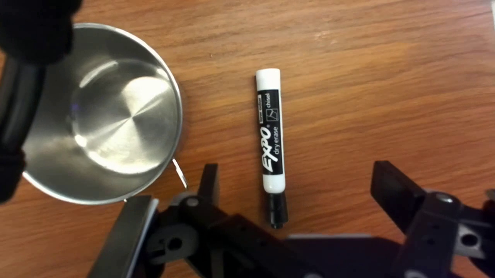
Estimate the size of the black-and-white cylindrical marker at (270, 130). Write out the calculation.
Real size ≈ 12.9 cm
Opposite edges: (267, 69), (276, 228)
Apparent size = √((276 − 267)² + (228 − 69)²) = 159 px
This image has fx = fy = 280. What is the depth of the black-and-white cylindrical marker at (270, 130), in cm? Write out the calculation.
Distance = focal length × real size / apparent size = 280 × 12.9 / 159 = 22.7 cm
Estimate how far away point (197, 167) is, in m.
0.236
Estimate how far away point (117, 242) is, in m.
0.087
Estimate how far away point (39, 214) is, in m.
0.226
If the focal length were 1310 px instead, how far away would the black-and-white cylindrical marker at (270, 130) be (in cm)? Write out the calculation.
Distance = focal length × real size / apparent size = 1310 × 12.9 / 159 = 106.3 cm
